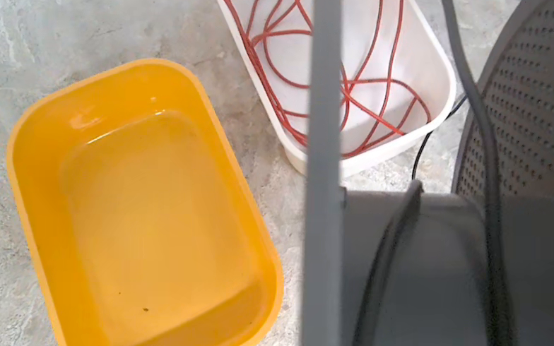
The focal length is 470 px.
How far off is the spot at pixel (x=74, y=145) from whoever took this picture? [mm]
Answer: 445 mm
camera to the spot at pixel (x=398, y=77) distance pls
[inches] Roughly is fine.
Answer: 18 in
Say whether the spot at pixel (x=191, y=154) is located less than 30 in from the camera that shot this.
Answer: yes
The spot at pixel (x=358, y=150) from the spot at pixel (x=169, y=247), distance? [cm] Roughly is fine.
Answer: 19 cm
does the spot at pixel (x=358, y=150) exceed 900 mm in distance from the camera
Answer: no
